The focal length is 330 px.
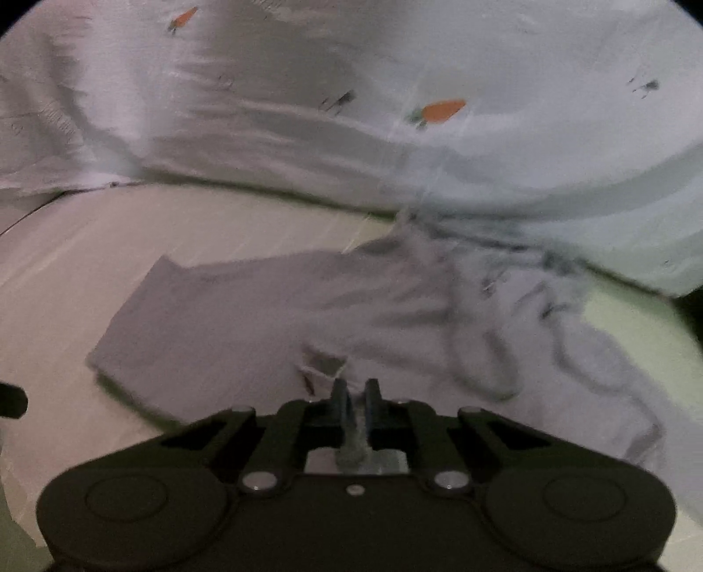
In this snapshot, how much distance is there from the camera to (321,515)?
0.154 ft

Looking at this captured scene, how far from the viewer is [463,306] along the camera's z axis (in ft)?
0.937

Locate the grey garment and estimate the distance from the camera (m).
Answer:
[273,316], 0.263 m

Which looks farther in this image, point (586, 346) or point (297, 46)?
point (297, 46)

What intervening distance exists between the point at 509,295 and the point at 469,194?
0.138 m

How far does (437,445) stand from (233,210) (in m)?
0.439

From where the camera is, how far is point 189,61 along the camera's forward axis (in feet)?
1.108

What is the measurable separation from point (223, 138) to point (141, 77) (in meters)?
0.224

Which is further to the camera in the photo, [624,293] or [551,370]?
[624,293]

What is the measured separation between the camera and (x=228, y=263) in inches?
12.60

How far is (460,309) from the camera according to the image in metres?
0.283

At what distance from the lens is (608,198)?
30.7 cm

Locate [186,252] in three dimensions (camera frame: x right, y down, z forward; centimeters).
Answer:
(-19.7, -6.3, 33.7)

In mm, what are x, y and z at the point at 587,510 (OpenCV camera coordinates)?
(40, 36, 38)

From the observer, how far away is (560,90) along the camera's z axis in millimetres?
248

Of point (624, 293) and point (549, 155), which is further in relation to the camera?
point (624, 293)

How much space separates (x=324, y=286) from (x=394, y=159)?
0.195 meters

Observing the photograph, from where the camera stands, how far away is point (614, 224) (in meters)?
0.329
